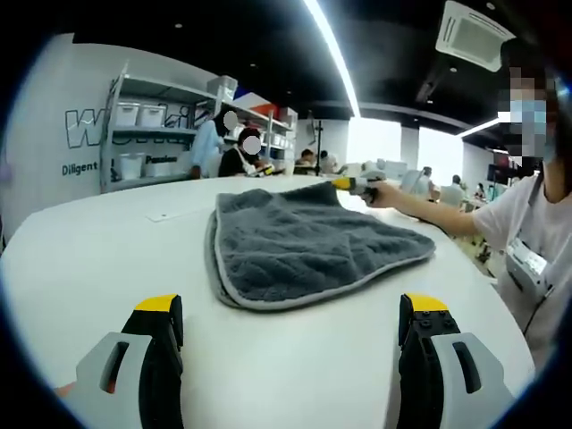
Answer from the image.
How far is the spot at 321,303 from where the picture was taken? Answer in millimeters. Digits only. 150
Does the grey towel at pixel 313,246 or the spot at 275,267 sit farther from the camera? grey towel at pixel 313,246
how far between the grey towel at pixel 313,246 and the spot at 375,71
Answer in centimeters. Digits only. 412.9
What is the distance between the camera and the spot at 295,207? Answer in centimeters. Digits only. 39.8
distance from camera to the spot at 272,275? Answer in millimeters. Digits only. 155
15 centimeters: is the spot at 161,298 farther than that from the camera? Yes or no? No.
